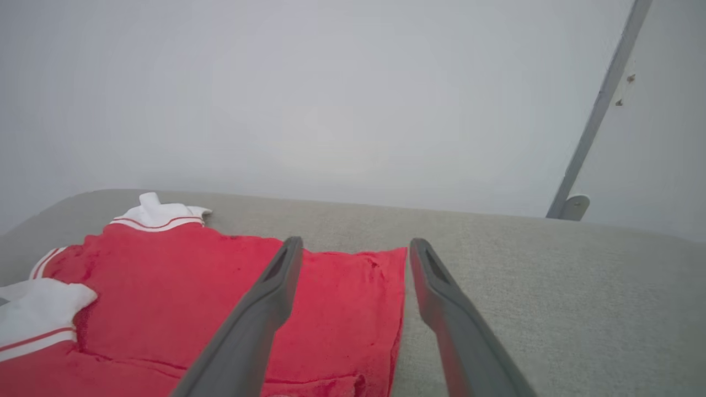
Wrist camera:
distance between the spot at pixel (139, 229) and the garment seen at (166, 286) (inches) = 5.4
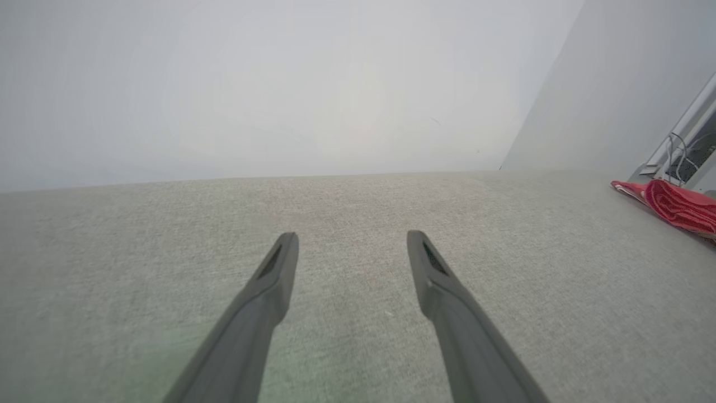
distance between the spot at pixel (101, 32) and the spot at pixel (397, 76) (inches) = 14.5
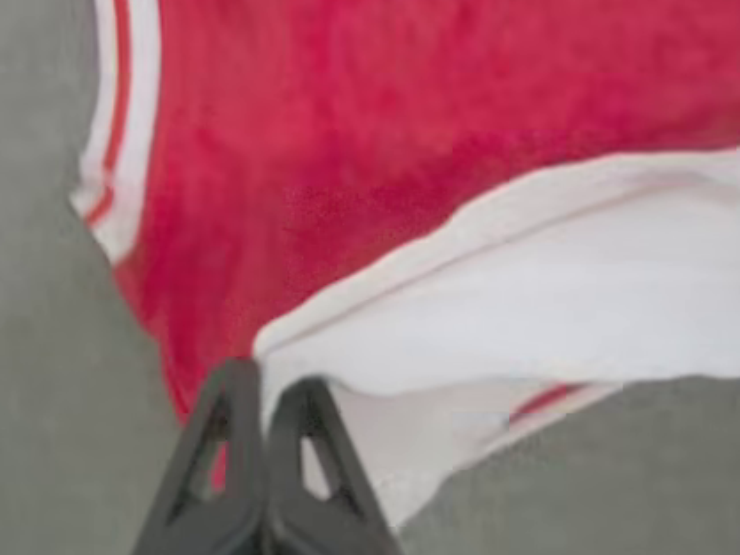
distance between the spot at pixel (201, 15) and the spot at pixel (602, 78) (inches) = 4.0
